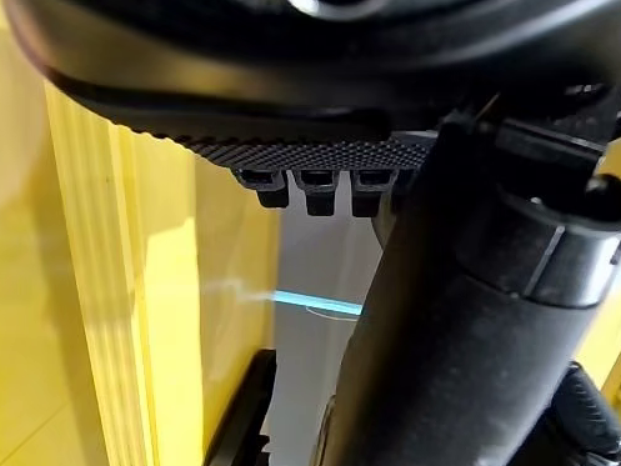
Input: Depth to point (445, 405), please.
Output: 0.066 m.
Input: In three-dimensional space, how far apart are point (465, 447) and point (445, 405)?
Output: 0.012 m.
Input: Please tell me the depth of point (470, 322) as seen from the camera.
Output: 0.059 m.
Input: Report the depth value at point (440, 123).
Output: 0.061 m.
